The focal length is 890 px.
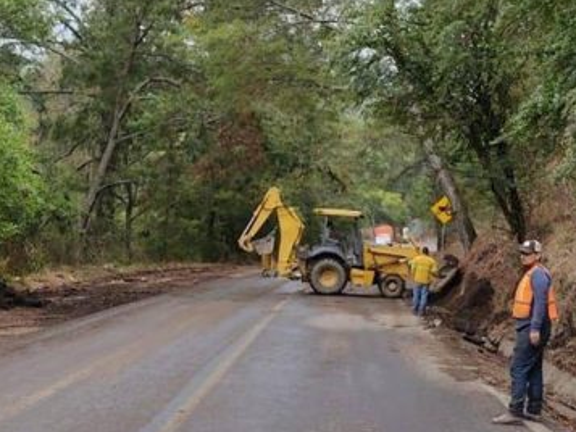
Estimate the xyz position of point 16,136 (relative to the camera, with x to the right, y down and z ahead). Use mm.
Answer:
(-5427, -1598, 17466)

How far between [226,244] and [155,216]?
4978 millimetres

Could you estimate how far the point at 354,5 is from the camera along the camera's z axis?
20.9 m

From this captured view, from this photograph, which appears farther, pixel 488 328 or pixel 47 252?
pixel 47 252

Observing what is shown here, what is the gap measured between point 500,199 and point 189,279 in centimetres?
1478

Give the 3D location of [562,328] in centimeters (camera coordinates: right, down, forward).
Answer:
(372, 152, 1226)

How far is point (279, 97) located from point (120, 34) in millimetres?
9860

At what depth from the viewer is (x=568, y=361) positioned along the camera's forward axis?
10.9 meters

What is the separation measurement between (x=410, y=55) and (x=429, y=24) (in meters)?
0.75

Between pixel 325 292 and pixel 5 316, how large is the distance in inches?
372

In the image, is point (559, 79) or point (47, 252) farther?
point (47, 252)

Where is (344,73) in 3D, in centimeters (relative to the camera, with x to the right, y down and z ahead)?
(120, -305, 1893)

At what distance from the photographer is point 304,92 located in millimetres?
26999

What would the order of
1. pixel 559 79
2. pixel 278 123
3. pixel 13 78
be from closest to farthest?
pixel 559 79 → pixel 13 78 → pixel 278 123

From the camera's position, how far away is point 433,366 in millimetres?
11589

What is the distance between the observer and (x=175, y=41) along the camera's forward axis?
3287 cm

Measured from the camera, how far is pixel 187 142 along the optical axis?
39.2 metres

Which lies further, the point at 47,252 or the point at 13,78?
the point at 47,252

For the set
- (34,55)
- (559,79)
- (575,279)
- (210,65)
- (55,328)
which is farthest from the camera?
(34,55)

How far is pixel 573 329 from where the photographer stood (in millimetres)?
11964

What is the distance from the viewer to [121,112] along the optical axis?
35.8 meters

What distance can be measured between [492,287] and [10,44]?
45.1 ft

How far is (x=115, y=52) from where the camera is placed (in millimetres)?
34169
